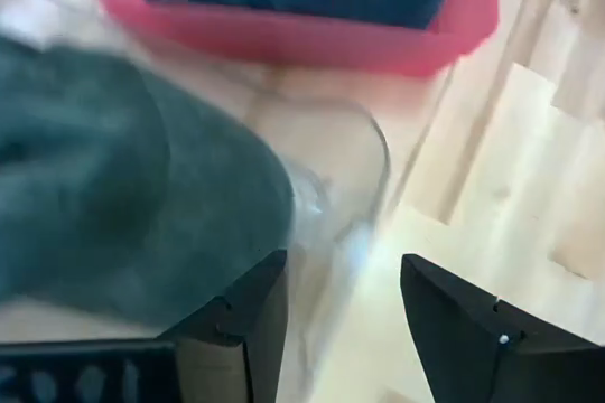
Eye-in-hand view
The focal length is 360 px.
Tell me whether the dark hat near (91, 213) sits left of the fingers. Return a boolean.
true
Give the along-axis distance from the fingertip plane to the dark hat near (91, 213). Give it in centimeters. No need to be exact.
5
